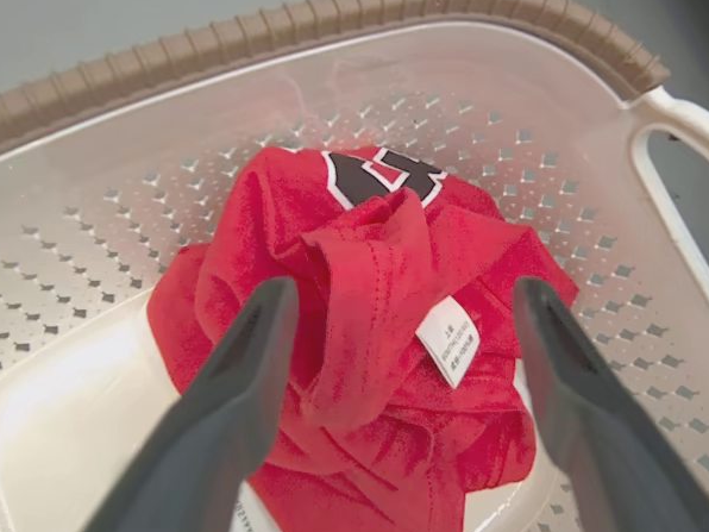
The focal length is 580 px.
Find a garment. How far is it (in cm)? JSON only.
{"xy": [365, 219], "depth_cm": 18.6}
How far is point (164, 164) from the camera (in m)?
0.176
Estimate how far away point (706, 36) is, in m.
0.378
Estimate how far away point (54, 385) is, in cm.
24.4
